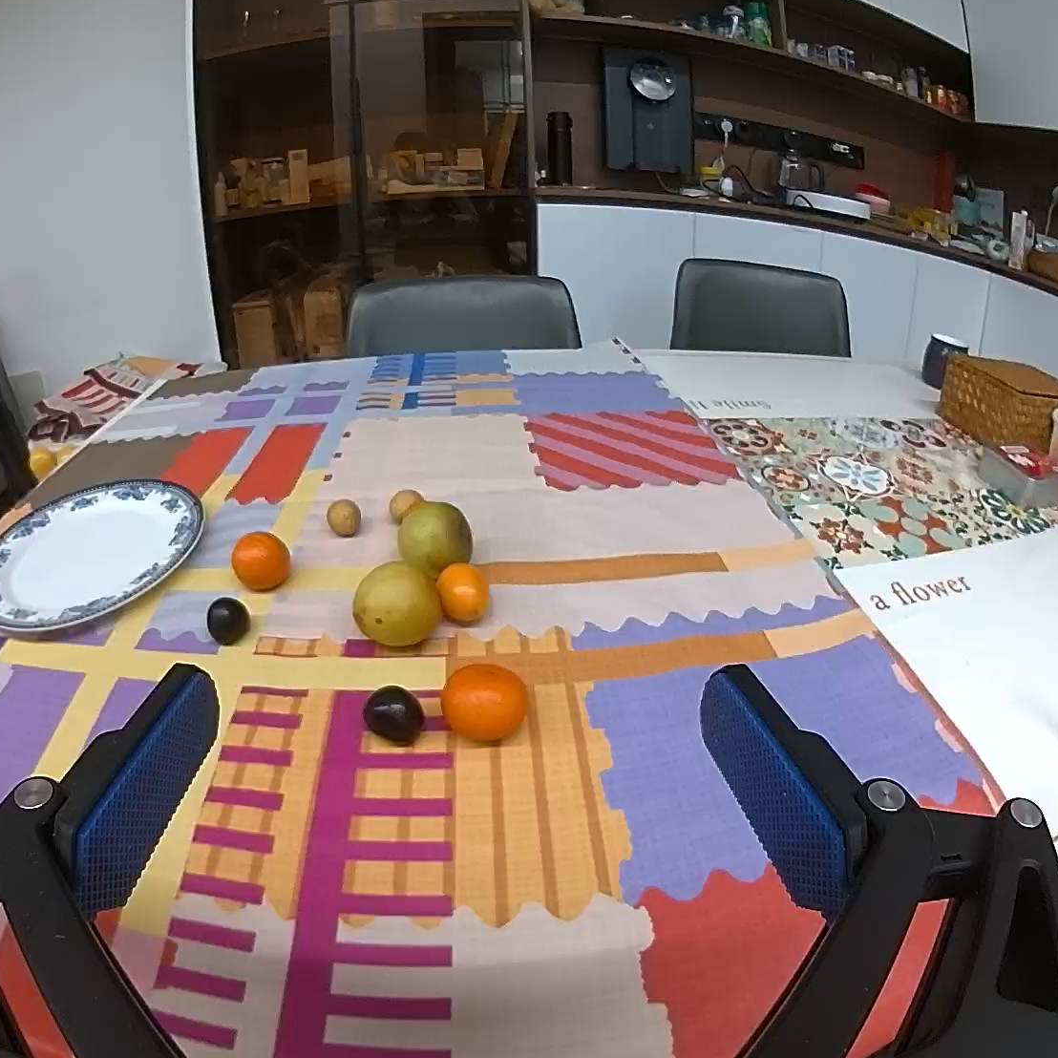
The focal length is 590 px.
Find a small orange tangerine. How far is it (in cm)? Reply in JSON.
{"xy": [462, 591], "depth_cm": 33.7}
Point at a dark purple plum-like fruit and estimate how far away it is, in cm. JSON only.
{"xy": [393, 715], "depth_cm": 26.2}
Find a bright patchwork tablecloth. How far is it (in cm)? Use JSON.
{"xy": [451, 839], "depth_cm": 22.3}
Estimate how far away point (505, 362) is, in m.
0.820
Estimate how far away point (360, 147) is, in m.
1.250
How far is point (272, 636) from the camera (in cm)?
34.1
